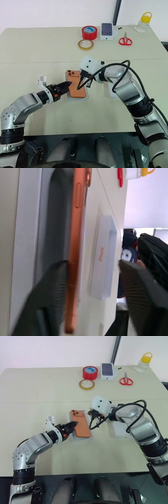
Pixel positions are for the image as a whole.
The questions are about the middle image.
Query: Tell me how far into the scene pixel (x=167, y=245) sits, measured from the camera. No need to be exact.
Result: 15 cm
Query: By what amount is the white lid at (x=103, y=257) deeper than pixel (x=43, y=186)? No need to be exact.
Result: 19 cm
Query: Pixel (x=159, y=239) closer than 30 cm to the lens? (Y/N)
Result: Y
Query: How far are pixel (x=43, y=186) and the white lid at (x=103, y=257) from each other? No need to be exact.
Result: 21 cm
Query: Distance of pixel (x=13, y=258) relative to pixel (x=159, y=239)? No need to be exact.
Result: 15 cm
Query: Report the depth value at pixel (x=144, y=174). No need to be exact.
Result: 64 cm
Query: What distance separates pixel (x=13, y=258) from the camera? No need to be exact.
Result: 11 cm
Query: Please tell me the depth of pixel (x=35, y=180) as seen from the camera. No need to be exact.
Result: 11 cm
